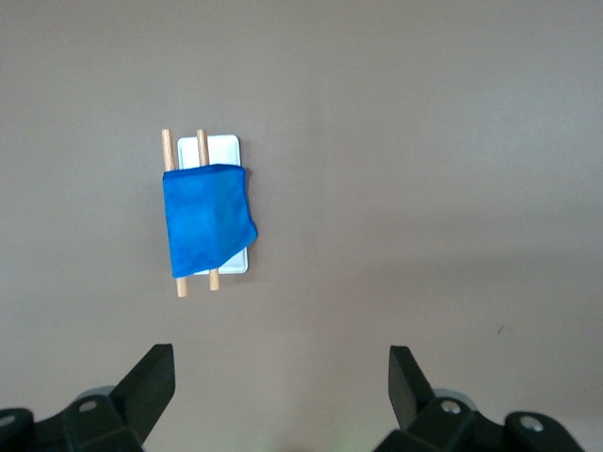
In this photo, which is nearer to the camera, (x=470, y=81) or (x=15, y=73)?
(x=470, y=81)

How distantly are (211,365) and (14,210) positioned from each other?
465mm

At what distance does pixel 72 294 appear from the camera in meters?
0.685

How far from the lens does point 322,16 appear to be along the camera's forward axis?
1.946 ft

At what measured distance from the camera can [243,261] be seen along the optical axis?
65.1 centimetres

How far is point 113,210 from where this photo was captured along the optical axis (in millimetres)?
659

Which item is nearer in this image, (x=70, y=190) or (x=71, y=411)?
(x=71, y=411)

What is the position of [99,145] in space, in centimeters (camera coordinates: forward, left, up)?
(64.5, 36.4, 15.1)

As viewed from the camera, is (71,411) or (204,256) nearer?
(71,411)

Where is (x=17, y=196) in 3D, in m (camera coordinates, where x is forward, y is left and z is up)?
(0.665, 0.527, 0.062)

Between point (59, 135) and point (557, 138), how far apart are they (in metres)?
0.855

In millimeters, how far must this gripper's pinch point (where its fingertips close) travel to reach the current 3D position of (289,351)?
536

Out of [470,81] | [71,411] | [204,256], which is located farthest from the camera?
[470,81]

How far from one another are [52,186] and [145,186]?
17.6 centimetres

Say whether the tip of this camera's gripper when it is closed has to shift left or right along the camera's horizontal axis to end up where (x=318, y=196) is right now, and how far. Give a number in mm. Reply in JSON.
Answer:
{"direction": "right", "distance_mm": 35}

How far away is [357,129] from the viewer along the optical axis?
0.614 metres

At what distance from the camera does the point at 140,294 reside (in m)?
0.677

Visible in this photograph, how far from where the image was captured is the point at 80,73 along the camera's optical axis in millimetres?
629

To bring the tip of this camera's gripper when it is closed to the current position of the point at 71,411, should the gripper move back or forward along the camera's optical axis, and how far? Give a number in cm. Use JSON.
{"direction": "back", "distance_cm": 6.3}

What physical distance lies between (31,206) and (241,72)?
0.459 meters

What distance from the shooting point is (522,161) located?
605 millimetres

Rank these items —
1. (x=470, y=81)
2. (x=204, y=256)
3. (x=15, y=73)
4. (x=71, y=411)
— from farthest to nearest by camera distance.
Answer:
(x=15, y=73) > (x=470, y=81) > (x=204, y=256) > (x=71, y=411)

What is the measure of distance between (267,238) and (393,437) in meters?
0.573

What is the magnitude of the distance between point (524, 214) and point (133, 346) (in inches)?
29.38

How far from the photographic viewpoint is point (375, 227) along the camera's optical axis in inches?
24.98

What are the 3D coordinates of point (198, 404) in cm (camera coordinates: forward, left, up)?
(70.0, 20.5, -33.7)

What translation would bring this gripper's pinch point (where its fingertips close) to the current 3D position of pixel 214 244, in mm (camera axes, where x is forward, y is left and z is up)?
(386, 125, 41)
